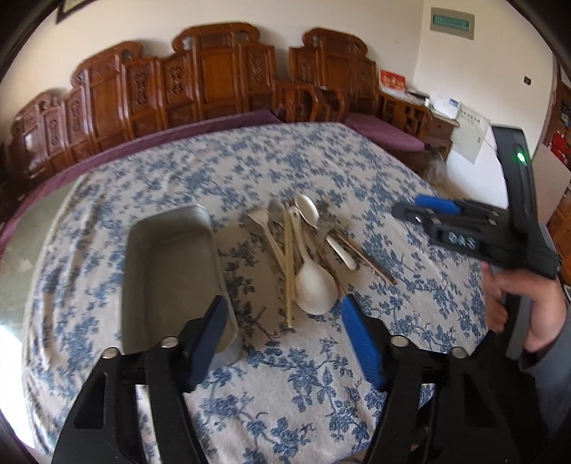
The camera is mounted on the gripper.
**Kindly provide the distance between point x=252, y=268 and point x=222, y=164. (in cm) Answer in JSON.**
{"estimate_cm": 30.6}

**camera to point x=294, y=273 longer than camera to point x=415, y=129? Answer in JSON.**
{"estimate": false}

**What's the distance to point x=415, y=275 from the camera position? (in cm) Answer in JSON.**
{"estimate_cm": 29.0}

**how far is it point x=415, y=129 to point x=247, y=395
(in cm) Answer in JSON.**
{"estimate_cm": 156.3}

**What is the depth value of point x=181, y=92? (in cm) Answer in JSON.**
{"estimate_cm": 93.6}

